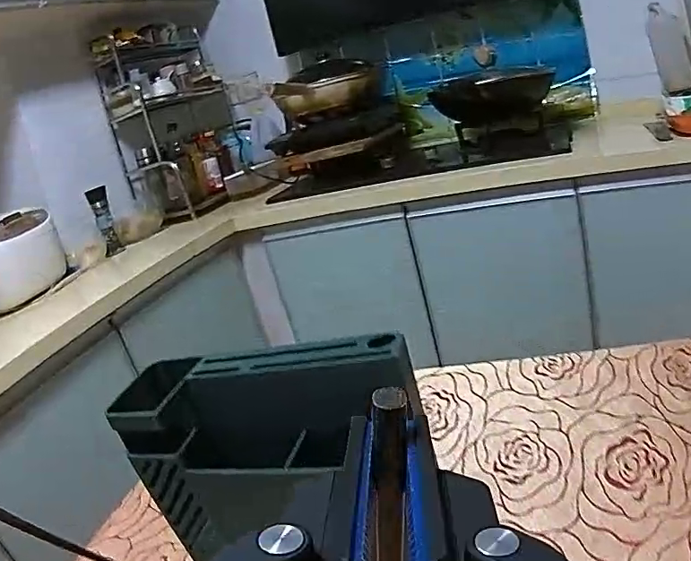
From the look of it, point [149, 315] is 41.8 inches from the camera.
The photo places point [568, 196] at a depth of 40.0 inches.
From where the picture was taken, point [66, 444] is about 32.7 inches away.
Comparing point [45, 57] with point [174, 135], the object at greater depth is point [174, 135].
The z-distance from the camera to point [208, 183] is 63.0 inches.
